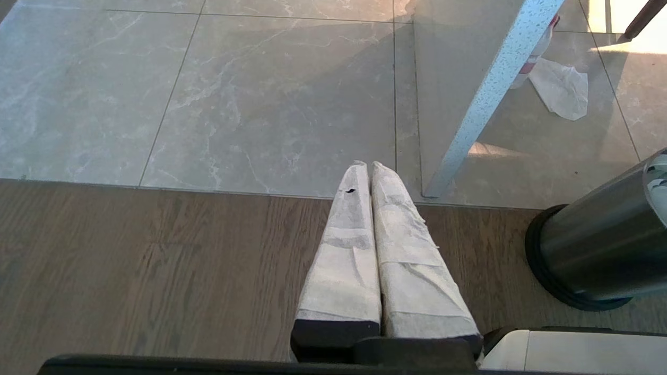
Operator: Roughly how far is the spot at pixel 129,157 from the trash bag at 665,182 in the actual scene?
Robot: ~1036 millimetres
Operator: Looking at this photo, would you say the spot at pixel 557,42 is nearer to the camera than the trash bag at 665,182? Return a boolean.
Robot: false
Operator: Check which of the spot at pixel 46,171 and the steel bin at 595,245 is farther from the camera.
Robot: the spot at pixel 46,171
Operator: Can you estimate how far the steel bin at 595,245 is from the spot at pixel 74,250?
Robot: ~1022 millimetres
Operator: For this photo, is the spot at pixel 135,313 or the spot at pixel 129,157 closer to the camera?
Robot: the spot at pixel 135,313
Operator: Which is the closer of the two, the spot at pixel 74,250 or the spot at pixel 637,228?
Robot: the spot at pixel 637,228
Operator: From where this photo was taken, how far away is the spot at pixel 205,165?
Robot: ~839 millimetres
